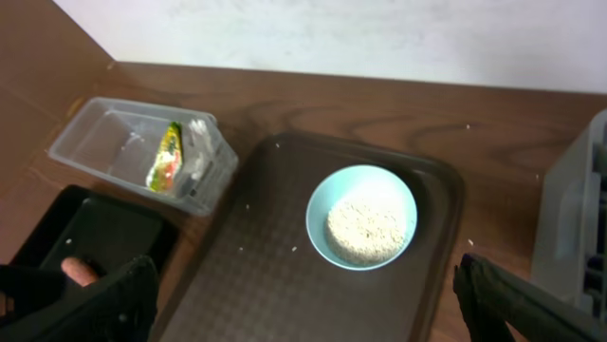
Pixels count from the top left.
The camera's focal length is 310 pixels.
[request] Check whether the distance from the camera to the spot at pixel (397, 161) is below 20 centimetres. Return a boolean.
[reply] False
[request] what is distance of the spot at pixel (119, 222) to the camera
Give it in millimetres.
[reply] About 519 millimetres.
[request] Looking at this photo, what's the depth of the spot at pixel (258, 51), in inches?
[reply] About 21.9 inches.
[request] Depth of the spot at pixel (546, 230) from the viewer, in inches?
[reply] About 11.4 inches.
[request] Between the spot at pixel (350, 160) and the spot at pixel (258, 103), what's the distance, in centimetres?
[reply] About 21.8 centimetres.
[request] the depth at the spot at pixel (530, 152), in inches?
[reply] About 14.0 inches.
